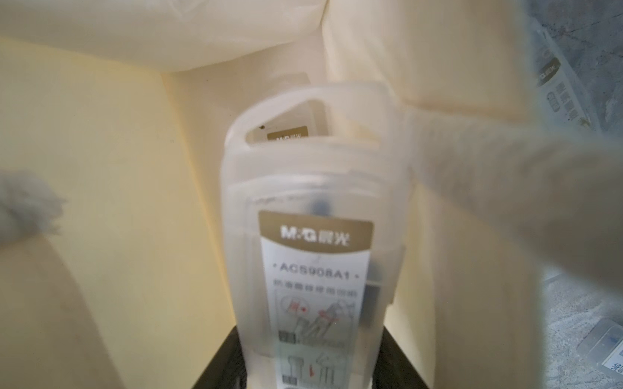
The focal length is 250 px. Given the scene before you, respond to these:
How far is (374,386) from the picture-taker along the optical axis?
8.4cm

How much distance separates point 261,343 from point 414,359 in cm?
7.0

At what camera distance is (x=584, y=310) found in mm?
238

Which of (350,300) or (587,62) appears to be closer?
(350,300)

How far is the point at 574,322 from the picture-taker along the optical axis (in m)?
0.241

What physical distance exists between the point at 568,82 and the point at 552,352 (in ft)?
0.771

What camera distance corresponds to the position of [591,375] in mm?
261

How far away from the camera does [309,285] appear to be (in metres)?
0.063

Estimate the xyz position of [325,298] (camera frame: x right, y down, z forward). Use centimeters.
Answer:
(0.4, 2.5, 6.3)

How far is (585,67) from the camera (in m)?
0.182

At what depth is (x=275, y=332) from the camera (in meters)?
0.070

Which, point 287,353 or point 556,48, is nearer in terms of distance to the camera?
point 287,353

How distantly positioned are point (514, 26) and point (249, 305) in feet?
0.743

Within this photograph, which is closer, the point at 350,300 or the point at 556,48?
the point at 350,300

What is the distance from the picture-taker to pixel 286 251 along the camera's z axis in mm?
60

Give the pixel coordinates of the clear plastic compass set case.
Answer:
(311, 265)

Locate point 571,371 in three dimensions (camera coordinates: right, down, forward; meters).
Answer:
(0.259, 0.165, 0.257)
